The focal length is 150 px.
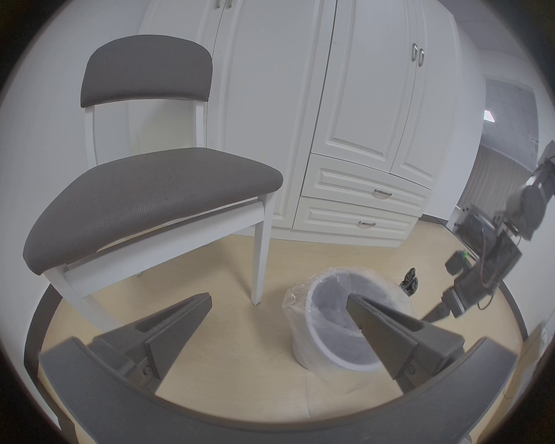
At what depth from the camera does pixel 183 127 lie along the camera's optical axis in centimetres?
45.2

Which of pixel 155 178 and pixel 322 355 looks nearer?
pixel 155 178

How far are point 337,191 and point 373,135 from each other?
0.936 feet

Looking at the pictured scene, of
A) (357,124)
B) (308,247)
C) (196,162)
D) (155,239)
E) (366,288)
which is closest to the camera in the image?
(155,239)

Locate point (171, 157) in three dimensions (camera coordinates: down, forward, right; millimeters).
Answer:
(-142, 268, -229)

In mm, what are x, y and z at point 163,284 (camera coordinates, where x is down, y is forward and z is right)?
(233, 455, -427)

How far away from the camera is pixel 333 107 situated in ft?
1.439

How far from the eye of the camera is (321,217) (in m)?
0.705

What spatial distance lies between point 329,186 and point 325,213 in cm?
13.8

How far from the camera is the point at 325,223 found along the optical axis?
72.6cm

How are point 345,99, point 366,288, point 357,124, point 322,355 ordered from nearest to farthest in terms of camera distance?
point 322,355 < point 366,288 < point 345,99 < point 357,124

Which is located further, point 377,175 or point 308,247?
point 308,247

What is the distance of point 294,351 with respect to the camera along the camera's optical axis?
34.6 centimetres

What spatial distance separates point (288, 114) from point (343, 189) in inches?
14.89

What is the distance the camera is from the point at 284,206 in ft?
2.191

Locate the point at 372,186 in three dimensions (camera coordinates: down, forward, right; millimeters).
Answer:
(-168, 606, 436)

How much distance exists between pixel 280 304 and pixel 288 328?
0.091m

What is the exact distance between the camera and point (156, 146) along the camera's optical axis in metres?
0.481

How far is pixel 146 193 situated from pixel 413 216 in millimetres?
1120

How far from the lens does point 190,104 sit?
40.3 centimetres

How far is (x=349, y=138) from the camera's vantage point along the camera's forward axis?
501 mm

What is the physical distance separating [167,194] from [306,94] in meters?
0.549

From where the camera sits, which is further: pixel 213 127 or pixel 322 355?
pixel 213 127
